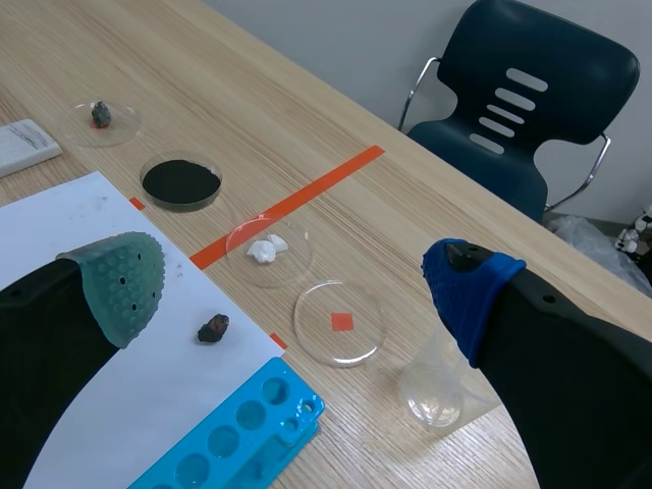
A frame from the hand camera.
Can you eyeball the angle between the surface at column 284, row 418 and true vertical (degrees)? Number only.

87

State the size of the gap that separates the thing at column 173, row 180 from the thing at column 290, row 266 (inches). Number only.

1.7

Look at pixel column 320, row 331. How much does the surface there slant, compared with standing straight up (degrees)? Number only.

90

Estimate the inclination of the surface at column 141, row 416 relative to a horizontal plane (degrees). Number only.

1

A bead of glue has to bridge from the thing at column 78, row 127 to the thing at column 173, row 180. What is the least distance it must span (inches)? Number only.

1.9

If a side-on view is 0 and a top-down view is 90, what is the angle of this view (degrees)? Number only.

50

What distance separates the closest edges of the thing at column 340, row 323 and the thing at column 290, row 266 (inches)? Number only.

0.5

